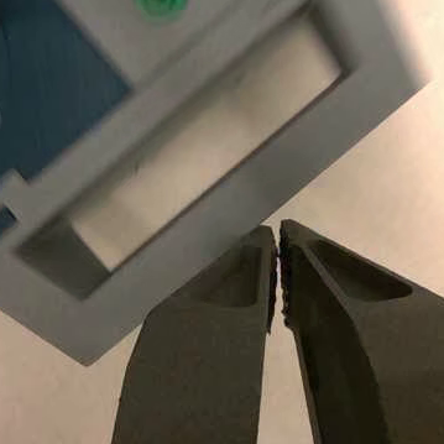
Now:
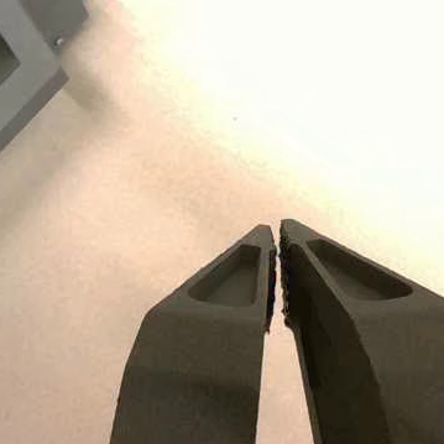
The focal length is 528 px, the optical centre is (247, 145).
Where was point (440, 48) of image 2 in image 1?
out of view
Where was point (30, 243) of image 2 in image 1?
hidden
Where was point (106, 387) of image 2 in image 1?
out of view
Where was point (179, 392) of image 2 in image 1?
on the gripper
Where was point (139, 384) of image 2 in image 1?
on the gripper
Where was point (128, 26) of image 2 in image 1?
out of view
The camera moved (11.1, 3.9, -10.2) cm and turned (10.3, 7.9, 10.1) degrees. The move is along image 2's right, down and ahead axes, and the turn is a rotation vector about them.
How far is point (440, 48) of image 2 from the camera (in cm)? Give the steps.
Same point in image 1: out of view, so can't triangulate
Depth ≈ 36.3 cm
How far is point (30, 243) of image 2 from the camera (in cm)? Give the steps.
Same point in image 1: hidden, so can't triangulate
Depth ≈ 31.1 cm
